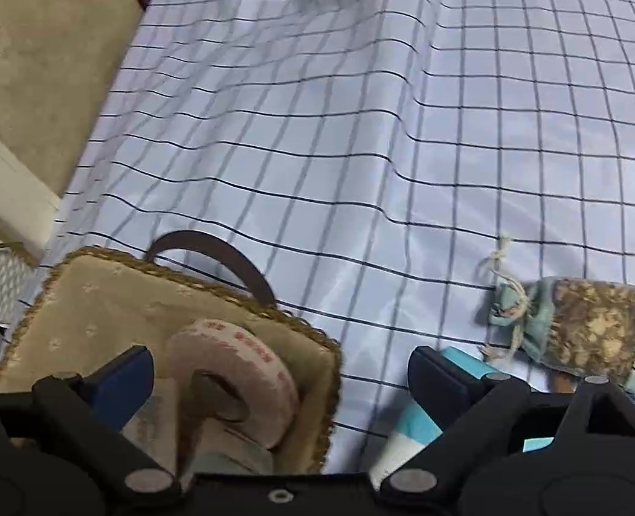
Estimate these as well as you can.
distance from camera to the spot at (x=86, y=71): 0.519 m
distance from camera to the spot at (x=54, y=106): 0.481 m
distance from camera to the spot at (x=122, y=214): 0.352 m
